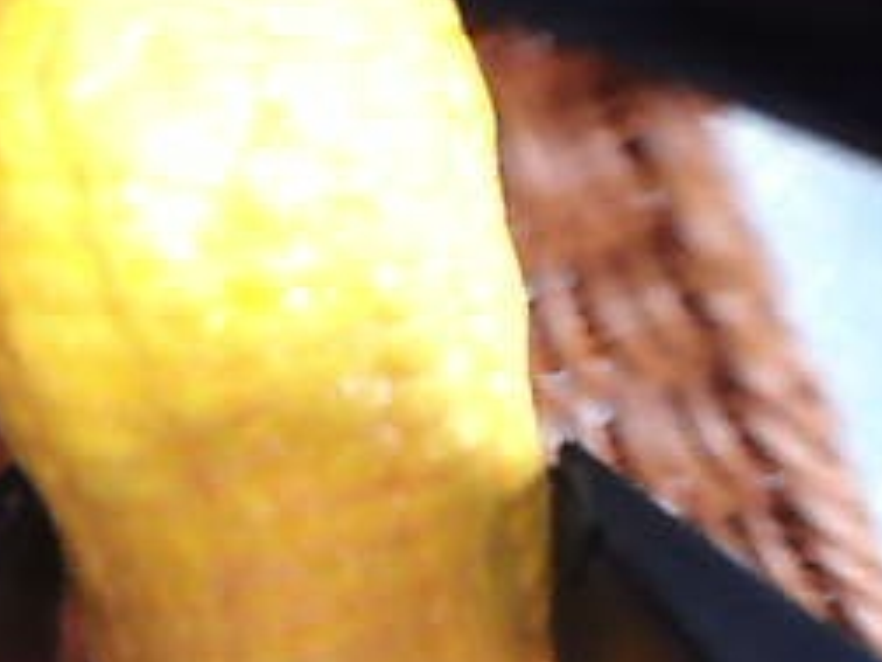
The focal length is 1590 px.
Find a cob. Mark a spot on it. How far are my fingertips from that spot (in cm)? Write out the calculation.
Where the fingertips would meet: pixel (305, 498), depth ~ 13.3 cm
Cob: pixel (243, 390), depth ~ 14.6 cm
Ahead = object depth - fingertip depth = 14.6 - 13.3 = 1.3 cm
Right of the fingertips ~ -0.6 cm
Down from the fingertips ~ -0.7 cm
Straight-line distance = sqrt(ahead**2 + right**2 + down**2) = sqrt(1.3**2 + (-0.6)**2 + (-0.7)**2) = 1.6 cm
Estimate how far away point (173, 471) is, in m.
0.150
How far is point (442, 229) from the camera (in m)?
0.151
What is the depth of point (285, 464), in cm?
15.0
